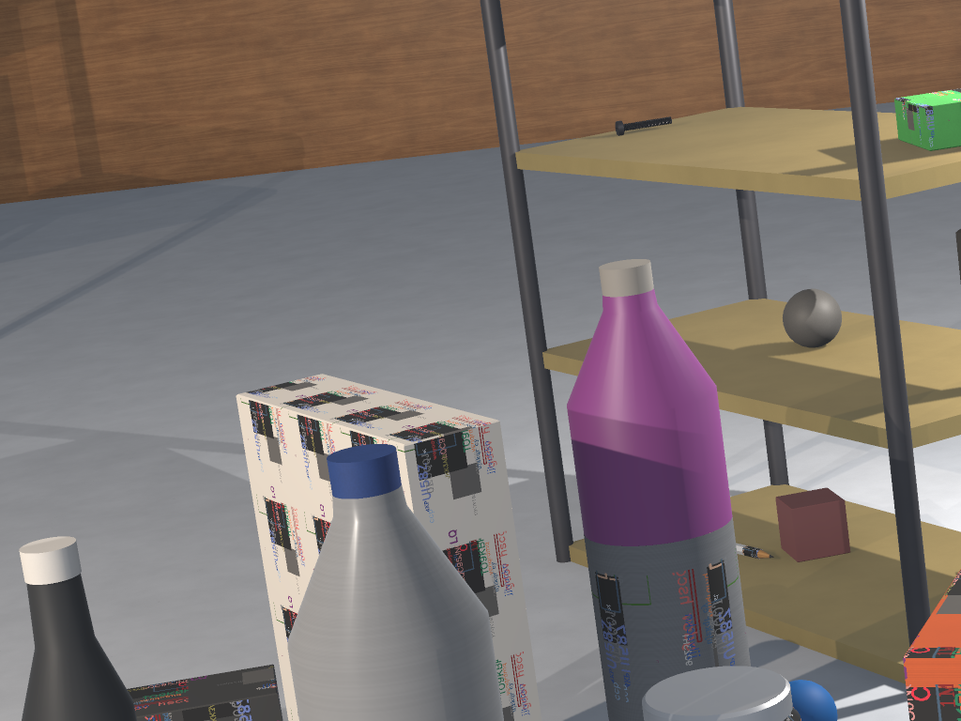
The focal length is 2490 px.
**Question:** Next: the spot at (752, 174) or the bolt at (640, 125), which is closer to the camera? Tell me briefly.
**Answer:** The spot at (752, 174) is the nearer one.

**Question:** need distance the ball at (812, 318) to the block at (813, 525)
Measure in m. Tell me briefly.
**Answer:** Straight line: 0.16 m.

**Question:** What's the distance from my viewpoint to the bottle at (652, 498), in m? Tell me briefly.
**Answer:** It's about 1.42 m away.

**Question:** Length of the straight line joining the bolt at (640, 125) and the bottle at (652, 498), in m? Tell me briefly.
**Answer:** Roughly 0.56 m.

**Question:** Estimate the distance that separates the spot at (489, 19) and the spot at (260, 584). Measure in m. Tell me briefly.
**Answer:** About 0.50 m, straight-line.

**Question:** What distance separates the ball at (812, 318) from the camera, in m? Tell me briefly.
**Answer:** Depth: 1.79 m.

